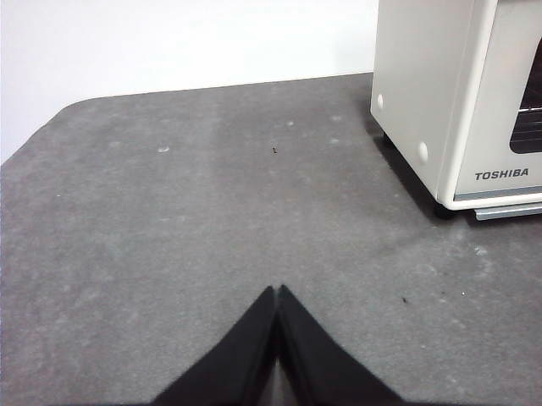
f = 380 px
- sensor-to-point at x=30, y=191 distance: 437 mm
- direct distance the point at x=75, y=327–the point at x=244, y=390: 242 mm
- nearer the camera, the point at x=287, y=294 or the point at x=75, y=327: The point at x=287, y=294
